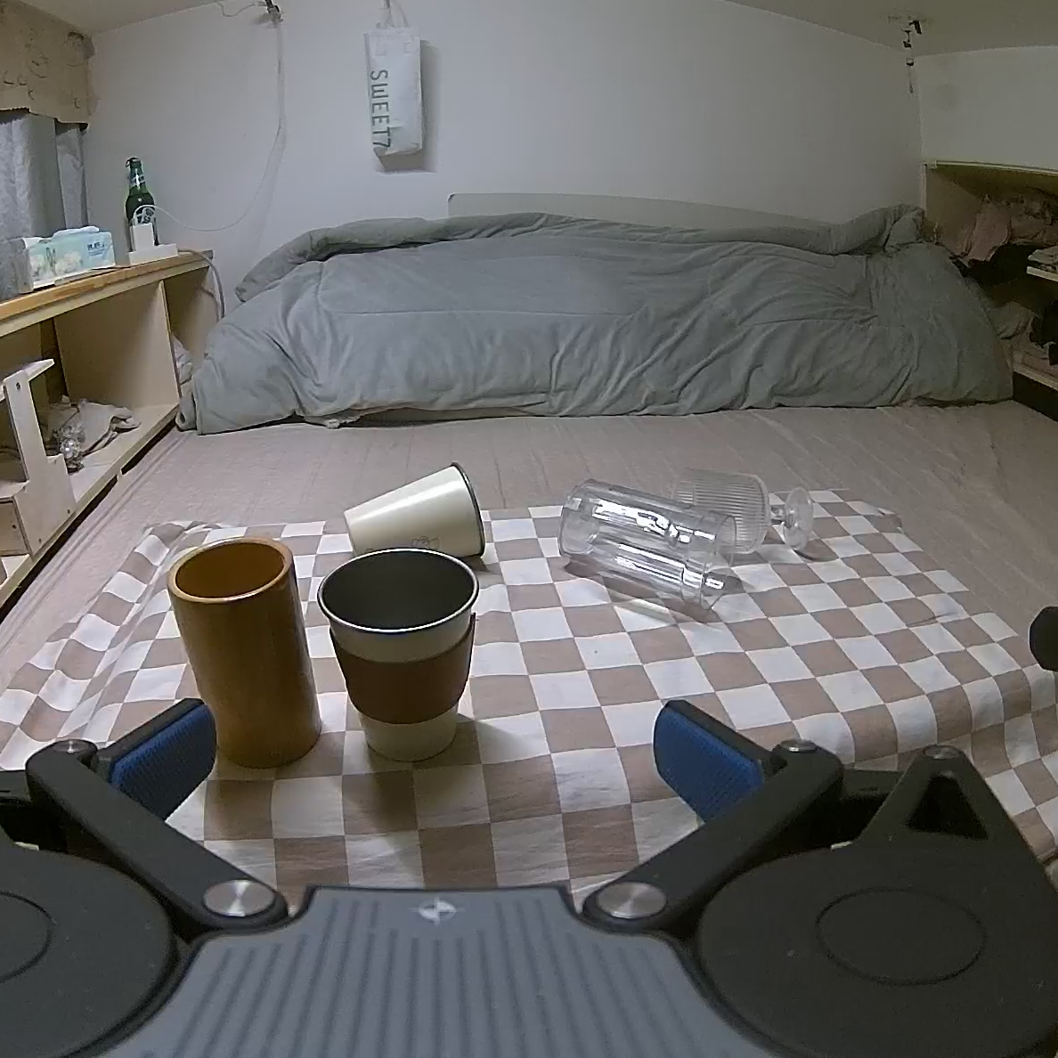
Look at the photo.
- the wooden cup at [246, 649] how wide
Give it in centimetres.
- 6.7 centimetres
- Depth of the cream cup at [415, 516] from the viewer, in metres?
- 0.550 metres
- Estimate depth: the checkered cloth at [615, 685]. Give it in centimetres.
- 43.1 centimetres
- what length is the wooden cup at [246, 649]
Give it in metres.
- 0.139 metres
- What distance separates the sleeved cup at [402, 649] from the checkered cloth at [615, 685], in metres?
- 0.173 metres
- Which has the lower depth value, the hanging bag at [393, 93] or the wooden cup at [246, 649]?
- the wooden cup
